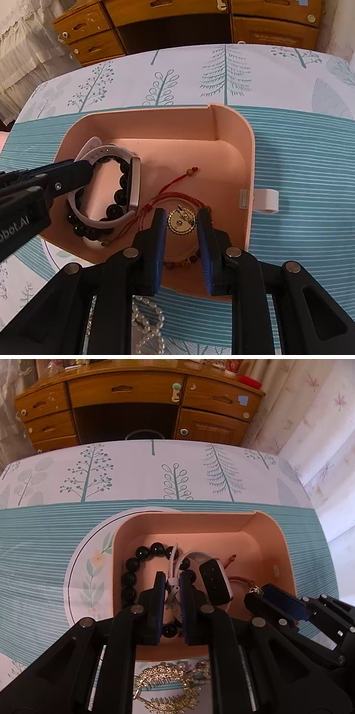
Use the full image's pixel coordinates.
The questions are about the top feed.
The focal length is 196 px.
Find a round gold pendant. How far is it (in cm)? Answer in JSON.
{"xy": [181, 220], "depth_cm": 15.7}
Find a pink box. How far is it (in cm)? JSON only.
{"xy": [236, 128], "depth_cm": 14.8}
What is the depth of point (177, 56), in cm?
26.6
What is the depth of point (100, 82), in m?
0.284
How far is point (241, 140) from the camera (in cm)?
15.2
